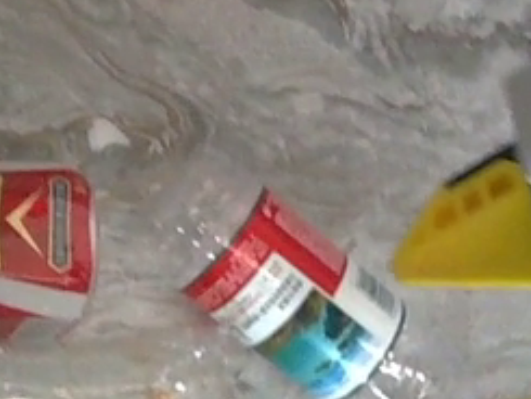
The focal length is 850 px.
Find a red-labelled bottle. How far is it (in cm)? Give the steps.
Pixel: (293, 302)
Edges: (256, 353), (341, 251)
Size in the image = √((341 - 256)² + (353 - 251)²) = 133 px
True size ≈ 6.0 cm
Distance = focal length · true size / size in the image = 850 · 6.0 / 133 = 38.3 cm
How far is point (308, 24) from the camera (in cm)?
54.2
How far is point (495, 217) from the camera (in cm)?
29.6
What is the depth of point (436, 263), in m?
0.309
